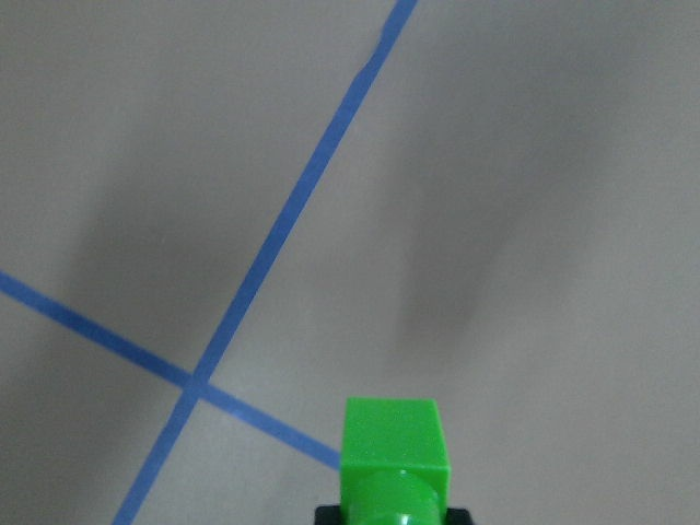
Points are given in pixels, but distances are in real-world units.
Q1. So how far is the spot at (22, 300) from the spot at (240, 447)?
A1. ~5.8 in

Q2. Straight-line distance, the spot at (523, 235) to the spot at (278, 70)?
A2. ~6.5 in

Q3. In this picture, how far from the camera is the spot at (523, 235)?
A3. ~11.4 in

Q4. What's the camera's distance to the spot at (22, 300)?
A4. ~11.0 in

